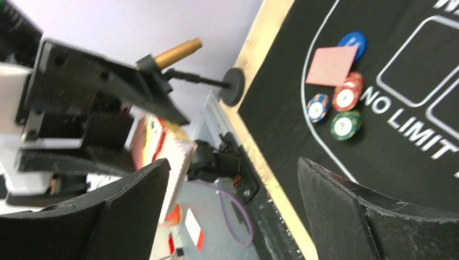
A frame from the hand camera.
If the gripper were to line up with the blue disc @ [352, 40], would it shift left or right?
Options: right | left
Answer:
right
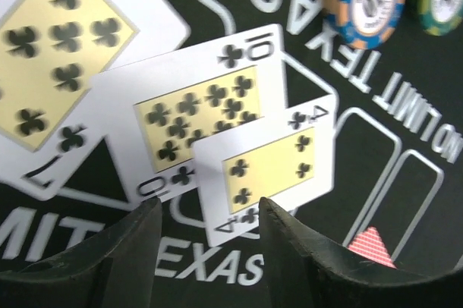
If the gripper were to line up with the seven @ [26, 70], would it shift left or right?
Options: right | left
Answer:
left
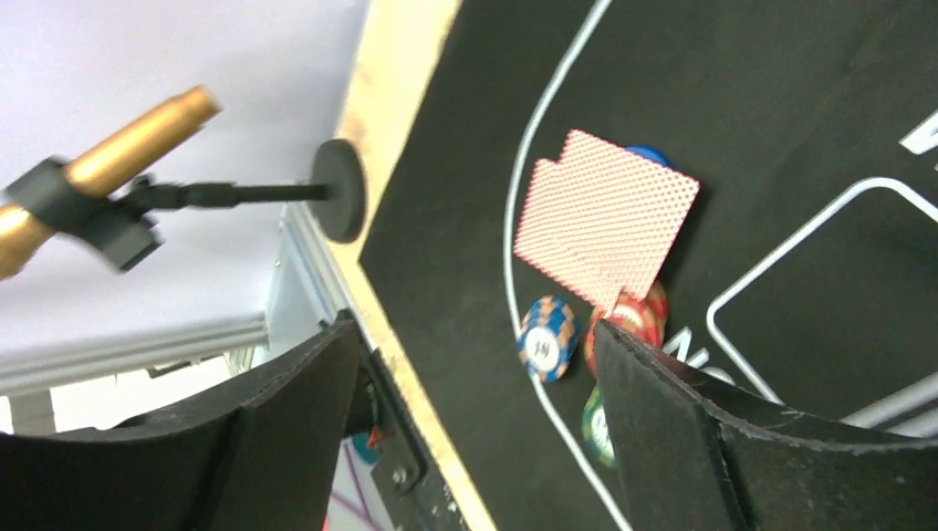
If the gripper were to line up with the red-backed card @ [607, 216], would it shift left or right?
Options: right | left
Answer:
right
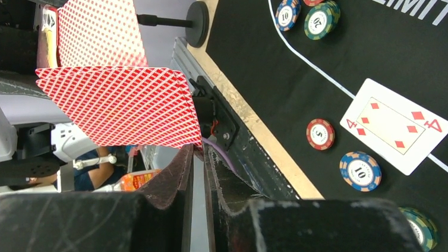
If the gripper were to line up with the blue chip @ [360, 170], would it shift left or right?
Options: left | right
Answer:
right
